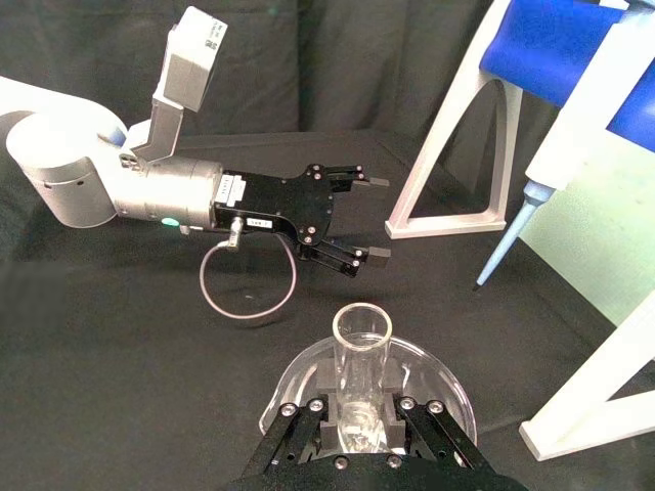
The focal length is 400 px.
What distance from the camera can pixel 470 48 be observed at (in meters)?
0.401

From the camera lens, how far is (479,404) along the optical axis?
32.9 centimetres

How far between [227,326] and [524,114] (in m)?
0.695

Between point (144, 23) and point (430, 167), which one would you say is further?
point (144, 23)

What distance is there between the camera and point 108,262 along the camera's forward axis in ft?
1.414

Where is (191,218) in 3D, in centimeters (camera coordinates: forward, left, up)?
(32.7, 11.0, 2.3)

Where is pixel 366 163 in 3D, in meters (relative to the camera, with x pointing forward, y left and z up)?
(0.672, -0.067, 0.138)

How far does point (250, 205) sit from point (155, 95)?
0.113 meters

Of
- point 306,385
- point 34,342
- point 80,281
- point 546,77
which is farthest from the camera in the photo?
point 80,281

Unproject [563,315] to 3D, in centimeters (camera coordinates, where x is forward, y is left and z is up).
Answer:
(41.4, -24.5, -7.2)

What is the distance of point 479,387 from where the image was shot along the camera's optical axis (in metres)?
0.343

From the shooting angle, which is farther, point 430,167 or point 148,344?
point 430,167

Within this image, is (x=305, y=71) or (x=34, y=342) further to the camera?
(x=305, y=71)

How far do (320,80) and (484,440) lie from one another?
2.016 ft

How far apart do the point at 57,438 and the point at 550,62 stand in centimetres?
46.7

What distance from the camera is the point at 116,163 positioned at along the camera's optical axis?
30.5 cm

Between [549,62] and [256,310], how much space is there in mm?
330

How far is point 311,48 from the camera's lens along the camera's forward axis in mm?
674

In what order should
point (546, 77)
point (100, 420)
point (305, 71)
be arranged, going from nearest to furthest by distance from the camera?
point (100, 420) → point (546, 77) → point (305, 71)

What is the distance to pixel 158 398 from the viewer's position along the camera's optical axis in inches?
12.28

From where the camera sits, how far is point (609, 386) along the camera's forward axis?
0.819ft

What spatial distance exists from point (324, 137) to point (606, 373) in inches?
23.37

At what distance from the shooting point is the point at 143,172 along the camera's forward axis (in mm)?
309
